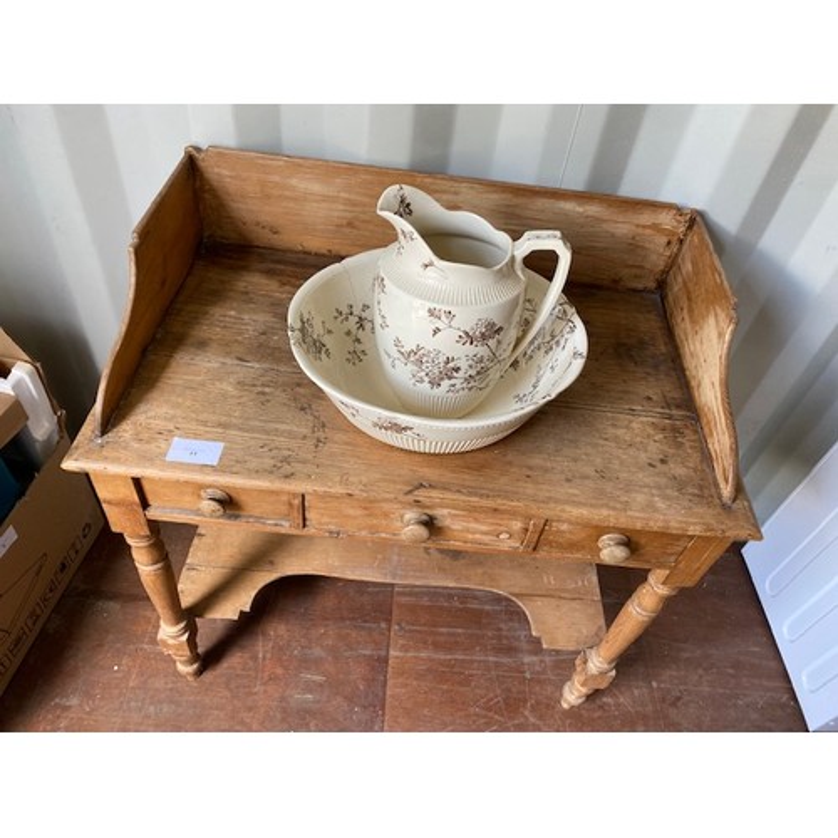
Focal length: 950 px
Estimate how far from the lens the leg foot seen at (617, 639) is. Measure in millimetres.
It's about 1437 millimetres away.
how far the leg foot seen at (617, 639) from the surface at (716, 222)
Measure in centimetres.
roughly 63.6 centimetres
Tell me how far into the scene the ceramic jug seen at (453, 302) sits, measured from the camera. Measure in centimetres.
The ceramic jug seen at (453, 302) sits about 109.7 centimetres away.
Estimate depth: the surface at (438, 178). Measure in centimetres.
Somewhere near 133.0 centimetres.
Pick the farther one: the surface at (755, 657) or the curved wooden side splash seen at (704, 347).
the surface at (755, 657)
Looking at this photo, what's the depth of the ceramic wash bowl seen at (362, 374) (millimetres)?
Roughly 1268 millimetres from the viewpoint.
